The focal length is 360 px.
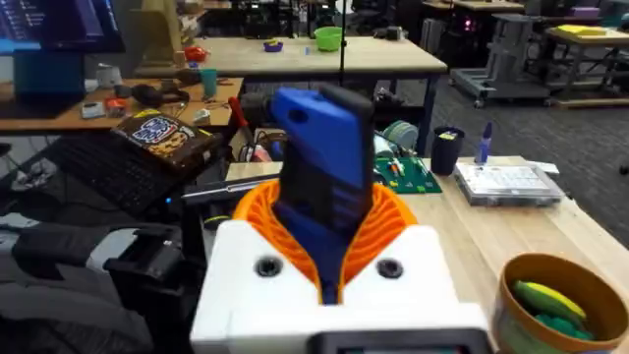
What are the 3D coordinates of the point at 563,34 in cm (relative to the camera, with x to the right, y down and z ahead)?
(220.0, -123.3, 322.4)

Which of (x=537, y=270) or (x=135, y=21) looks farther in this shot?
(x=135, y=21)

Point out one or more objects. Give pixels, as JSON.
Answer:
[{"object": "ochre-brown bucket", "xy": [563, 294]}]

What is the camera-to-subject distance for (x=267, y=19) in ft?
8.964

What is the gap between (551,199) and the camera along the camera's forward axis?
74.7cm

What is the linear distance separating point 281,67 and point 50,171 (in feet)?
5.986

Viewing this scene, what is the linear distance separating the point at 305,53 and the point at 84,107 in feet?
4.587

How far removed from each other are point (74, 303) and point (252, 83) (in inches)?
72.41

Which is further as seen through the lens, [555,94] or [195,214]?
[555,94]

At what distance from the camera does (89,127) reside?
4.417 feet

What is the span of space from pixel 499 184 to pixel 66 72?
1.780m

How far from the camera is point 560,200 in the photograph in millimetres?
756

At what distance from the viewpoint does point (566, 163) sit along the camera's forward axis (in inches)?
100.26

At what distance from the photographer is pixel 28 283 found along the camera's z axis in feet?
1.271

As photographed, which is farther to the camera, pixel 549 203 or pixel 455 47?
pixel 455 47

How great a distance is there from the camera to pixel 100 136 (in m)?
0.962

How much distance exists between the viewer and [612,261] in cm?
62.4

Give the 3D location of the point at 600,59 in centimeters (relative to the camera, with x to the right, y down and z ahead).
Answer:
(305.4, -122.3, 389.6)
